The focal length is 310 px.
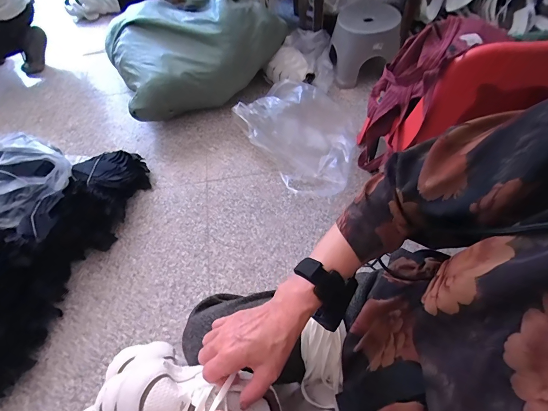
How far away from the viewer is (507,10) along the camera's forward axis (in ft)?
4.65

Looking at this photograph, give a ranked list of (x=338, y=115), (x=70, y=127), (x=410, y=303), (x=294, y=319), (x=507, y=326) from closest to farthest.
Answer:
(x=507, y=326)
(x=294, y=319)
(x=410, y=303)
(x=338, y=115)
(x=70, y=127)

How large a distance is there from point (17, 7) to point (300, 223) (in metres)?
1.71

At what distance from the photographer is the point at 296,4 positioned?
6.245ft

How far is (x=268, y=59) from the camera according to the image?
147.5 centimetres

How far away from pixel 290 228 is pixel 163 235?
444 millimetres

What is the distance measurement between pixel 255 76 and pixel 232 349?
138.0cm

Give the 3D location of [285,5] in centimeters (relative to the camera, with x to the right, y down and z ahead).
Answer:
(8.4, -143.0, 221.2)

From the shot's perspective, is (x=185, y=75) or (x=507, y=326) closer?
(x=507, y=326)

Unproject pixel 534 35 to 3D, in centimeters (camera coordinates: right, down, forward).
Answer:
(110.4, -72.0, 131.0)

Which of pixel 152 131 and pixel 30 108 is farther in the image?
pixel 30 108

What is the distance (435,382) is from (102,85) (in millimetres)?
2010

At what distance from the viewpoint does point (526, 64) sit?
59.6cm

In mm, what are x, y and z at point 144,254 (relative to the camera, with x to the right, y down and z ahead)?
(-440, 166, 1049)

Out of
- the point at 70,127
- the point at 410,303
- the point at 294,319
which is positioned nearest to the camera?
the point at 294,319

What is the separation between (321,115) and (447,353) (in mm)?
1072

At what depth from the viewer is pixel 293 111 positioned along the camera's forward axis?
1199mm

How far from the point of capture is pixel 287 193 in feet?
3.77

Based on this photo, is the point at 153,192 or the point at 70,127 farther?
the point at 70,127

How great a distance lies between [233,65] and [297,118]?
15.61 inches

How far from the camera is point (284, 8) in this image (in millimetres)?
2241

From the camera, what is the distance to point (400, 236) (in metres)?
0.36

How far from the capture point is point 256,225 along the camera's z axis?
1.08 m
